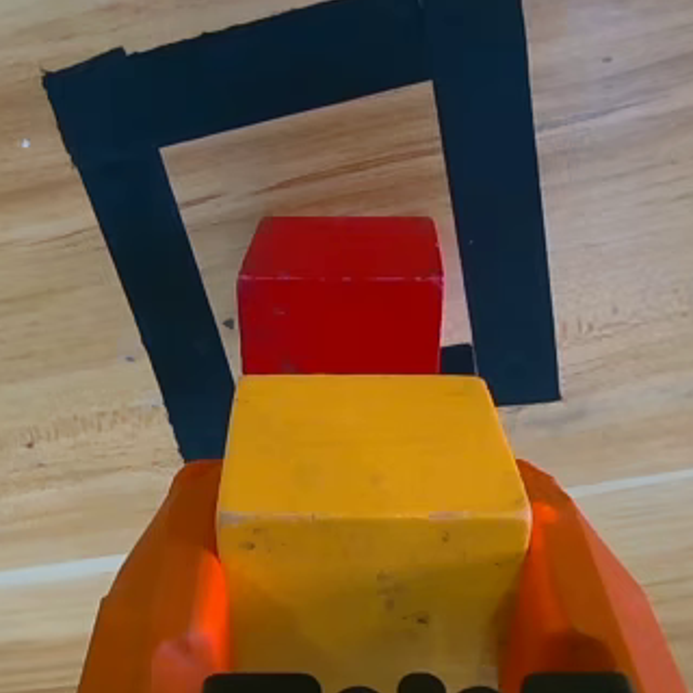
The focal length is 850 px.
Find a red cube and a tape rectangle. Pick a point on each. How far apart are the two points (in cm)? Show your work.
Red cube: at (341, 295), depth ≈ 16.2 cm
Tape rectangle: at (475, 146), depth ≈ 18.6 cm
Gap across the image ≈ 4.8 cm
Depth gap = 18.6 - 16.2 = 2.4 cm
Straight-line distance = √(gap across the image² + depth gap²) = √(4.8² + 2.4²) = 5.4 cm
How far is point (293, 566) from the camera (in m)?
0.115
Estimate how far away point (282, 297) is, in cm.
16.3
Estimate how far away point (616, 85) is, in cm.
17.7
